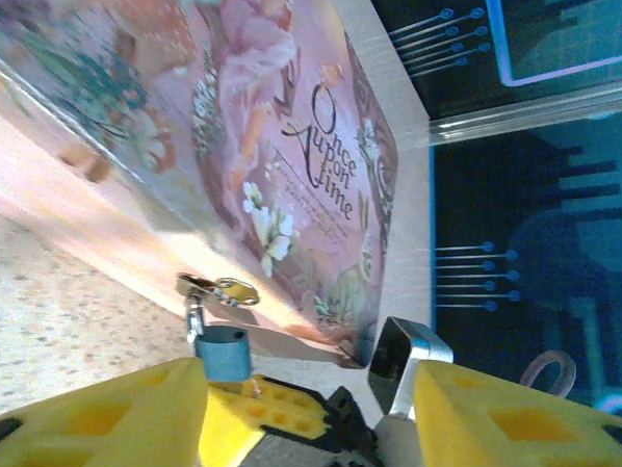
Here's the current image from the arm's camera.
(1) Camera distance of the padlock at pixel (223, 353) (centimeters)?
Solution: Around 17.5 centimeters.
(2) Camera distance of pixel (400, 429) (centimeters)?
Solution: Around 20.4 centimeters.
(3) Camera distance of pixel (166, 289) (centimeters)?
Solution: Around 18.5 centimeters.
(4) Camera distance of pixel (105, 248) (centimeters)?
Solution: Around 15.3 centimeters.
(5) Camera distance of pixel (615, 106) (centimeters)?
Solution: Around 70.4 centimeters.
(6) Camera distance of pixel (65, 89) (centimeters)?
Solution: Around 9.3 centimeters.
